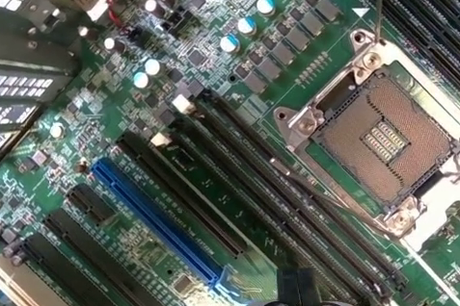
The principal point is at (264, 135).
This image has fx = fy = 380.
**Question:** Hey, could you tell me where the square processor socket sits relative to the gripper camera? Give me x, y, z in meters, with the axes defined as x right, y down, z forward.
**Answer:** 0.060, 0.000, 0.198

